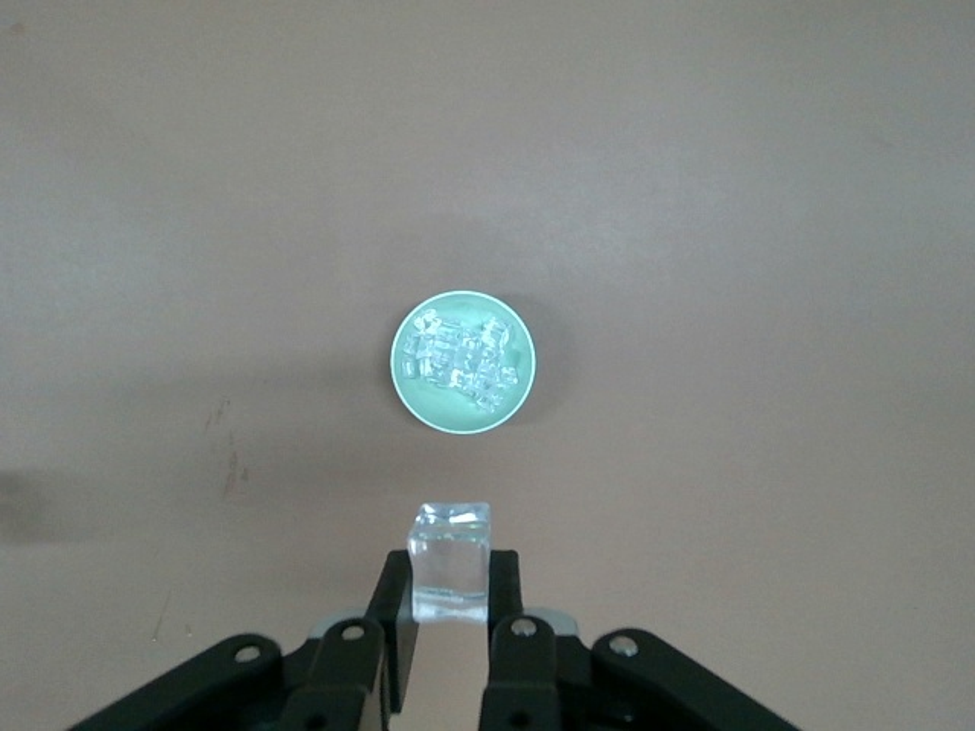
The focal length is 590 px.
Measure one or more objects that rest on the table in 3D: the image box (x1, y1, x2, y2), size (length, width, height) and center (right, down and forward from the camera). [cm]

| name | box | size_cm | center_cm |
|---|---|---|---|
| mint green bowl | [390, 291, 536, 434] | [13.6, 13.5, 3.5] | [-2.3, -0.4, 58.1] |

